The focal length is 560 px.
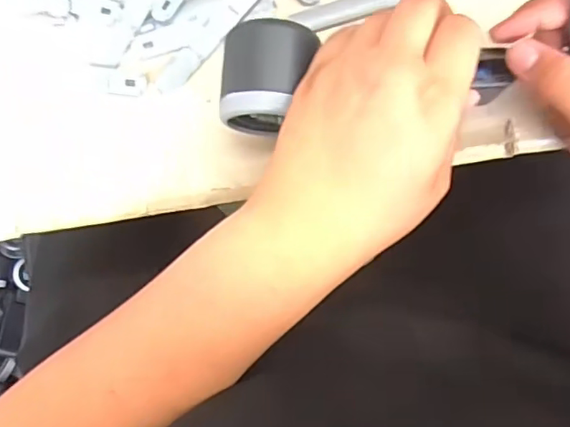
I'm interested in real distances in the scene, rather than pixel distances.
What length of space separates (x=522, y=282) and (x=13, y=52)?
405 millimetres

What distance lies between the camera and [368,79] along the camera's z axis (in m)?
0.261

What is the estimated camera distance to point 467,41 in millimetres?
268

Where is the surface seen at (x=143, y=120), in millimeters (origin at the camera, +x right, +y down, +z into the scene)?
(-90, -58, 364)

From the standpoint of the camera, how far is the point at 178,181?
357mm

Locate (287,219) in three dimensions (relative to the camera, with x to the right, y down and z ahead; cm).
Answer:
(0.1, 0.3, 26.9)

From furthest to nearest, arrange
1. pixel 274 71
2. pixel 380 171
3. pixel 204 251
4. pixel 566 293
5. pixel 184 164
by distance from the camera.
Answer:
pixel 566 293 > pixel 184 164 > pixel 274 71 > pixel 204 251 > pixel 380 171

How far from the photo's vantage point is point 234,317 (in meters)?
0.268

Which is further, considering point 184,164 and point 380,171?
point 184,164

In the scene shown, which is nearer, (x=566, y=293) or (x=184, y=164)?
(x=184, y=164)

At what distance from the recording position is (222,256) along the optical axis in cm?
27.8

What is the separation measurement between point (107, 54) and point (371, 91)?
19.5 cm

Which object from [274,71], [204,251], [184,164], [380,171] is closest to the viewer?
[380,171]

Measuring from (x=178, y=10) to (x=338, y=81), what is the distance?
146 mm

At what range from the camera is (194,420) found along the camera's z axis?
0.921ft

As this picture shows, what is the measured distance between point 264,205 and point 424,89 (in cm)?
9.1

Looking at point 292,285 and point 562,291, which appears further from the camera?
point 562,291

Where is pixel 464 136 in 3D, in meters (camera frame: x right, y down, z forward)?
(0.112, -0.047, 0.354)

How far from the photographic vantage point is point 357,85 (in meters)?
0.263

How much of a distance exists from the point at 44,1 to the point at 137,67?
7.3 centimetres

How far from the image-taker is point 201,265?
0.282 m

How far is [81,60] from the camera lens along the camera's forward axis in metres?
0.371

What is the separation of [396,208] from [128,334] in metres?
0.149
